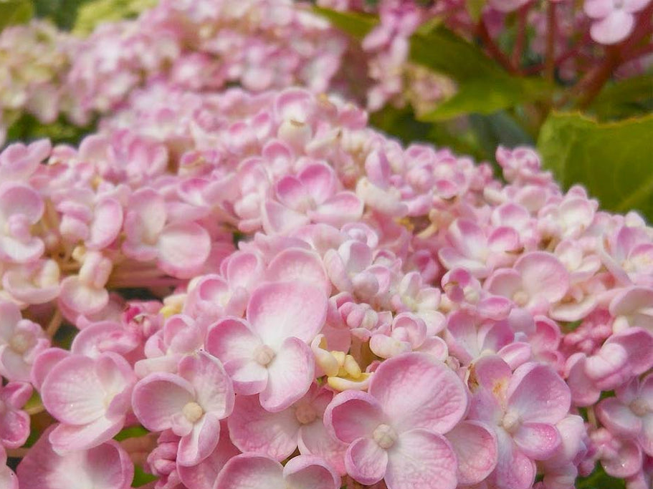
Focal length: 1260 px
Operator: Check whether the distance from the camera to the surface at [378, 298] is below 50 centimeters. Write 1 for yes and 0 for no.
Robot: 1
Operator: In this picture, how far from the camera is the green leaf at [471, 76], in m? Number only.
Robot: 0.395
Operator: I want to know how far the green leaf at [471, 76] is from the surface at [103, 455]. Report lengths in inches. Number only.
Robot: 8.6
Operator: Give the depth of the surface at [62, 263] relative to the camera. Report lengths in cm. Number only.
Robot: 25.9
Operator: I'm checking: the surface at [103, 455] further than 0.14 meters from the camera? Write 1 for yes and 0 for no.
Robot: 1
